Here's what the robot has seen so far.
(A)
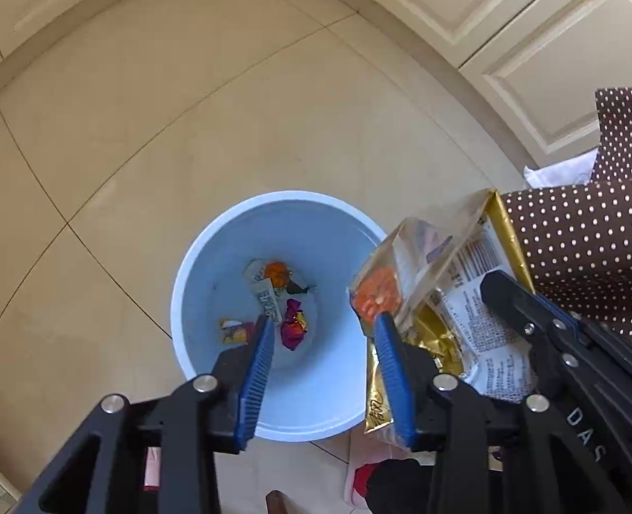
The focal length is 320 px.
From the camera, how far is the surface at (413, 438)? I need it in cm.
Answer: 6.6 cm
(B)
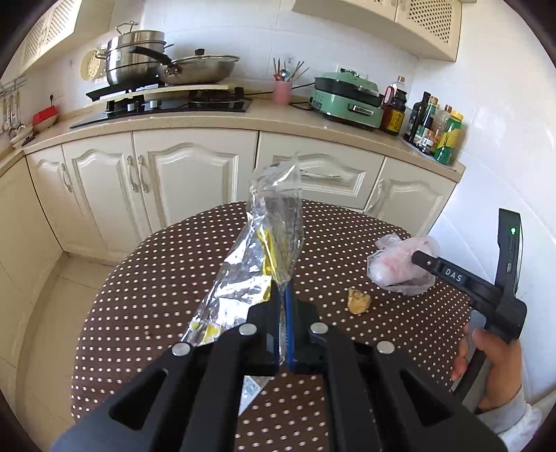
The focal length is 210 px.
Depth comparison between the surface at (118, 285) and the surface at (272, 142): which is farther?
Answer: the surface at (272, 142)
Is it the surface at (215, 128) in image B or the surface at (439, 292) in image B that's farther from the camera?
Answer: the surface at (215, 128) in image B
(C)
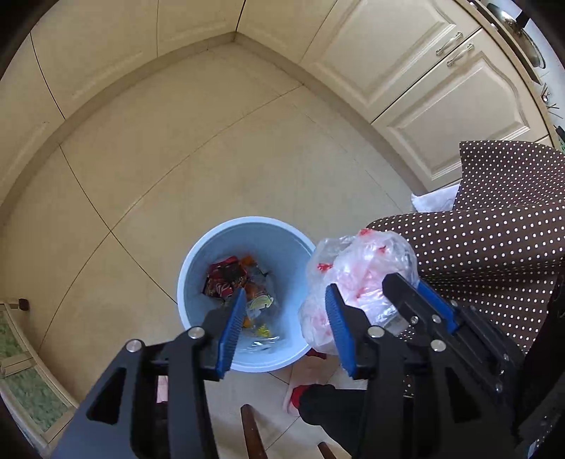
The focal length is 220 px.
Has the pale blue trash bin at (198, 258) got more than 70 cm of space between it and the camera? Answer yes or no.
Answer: no
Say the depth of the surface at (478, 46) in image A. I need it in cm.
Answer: 61.7 cm
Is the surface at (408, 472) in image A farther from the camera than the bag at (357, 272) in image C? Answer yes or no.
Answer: yes
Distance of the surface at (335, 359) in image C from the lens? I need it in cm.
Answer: 60.3 cm
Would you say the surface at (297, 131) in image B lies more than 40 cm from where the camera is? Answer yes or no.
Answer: yes
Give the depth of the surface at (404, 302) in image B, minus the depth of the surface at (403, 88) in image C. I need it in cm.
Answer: -32.0 cm
